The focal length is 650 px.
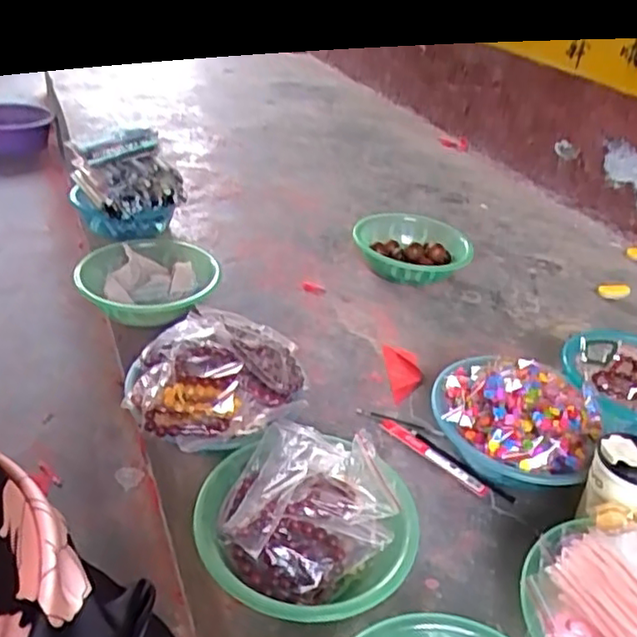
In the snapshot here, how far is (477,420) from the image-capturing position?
85.2cm

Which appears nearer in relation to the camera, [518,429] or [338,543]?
[338,543]

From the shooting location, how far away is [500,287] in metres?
1.326

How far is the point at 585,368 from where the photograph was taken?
3.180 ft

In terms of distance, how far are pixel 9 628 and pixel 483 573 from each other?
1.978 ft

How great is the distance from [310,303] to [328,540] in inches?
24.09

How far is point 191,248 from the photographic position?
1.252 meters

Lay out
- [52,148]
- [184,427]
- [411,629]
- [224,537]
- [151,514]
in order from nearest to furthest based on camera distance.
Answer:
[411,629], [224,537], [184,427], [151,514], [52,148]

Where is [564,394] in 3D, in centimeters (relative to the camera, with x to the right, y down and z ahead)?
(33.3, 10.4, 88.2)

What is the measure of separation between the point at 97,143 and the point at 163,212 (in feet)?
0.644

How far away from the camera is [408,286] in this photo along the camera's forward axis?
1.322m

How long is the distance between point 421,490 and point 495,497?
0.097 m

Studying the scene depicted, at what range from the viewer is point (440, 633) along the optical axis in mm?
627

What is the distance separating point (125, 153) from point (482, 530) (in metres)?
1.007

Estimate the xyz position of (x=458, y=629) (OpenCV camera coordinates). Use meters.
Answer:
(0.134, 0.298, 0.624)

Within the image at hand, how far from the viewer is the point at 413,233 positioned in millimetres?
1412

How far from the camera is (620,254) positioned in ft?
4.955

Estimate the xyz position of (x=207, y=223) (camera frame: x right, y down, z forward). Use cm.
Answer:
(-27.2, -23.1, 158.6)

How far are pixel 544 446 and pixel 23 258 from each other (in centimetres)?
144.7

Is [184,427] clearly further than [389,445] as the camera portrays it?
No

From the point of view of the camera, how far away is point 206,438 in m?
0.790

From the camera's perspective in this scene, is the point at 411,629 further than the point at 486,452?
No

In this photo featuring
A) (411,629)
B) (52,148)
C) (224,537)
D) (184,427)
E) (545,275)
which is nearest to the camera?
(411,629)
